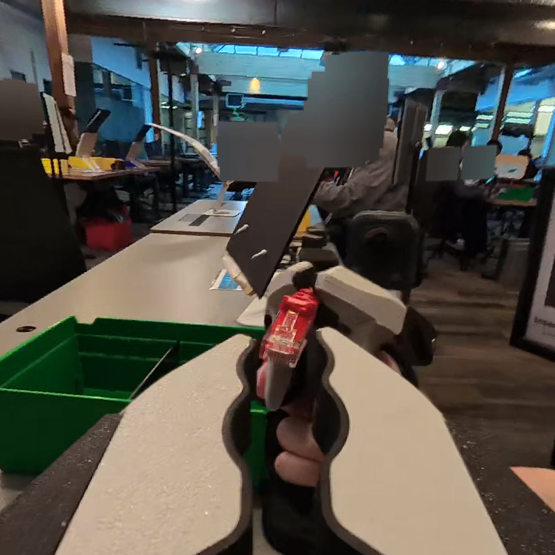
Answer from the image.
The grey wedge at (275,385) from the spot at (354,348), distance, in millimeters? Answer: Roughly 91 millimeters.
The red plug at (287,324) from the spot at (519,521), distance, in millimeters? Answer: Roughly 102 millimeters.
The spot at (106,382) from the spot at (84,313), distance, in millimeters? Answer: Roughly 451 millimeters.
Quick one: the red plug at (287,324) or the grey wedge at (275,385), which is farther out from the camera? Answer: The grey wedge, I'd say.
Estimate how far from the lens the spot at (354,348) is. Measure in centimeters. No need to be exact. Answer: Depth: 12 centimeters.
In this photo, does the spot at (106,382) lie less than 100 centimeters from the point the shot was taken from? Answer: yes
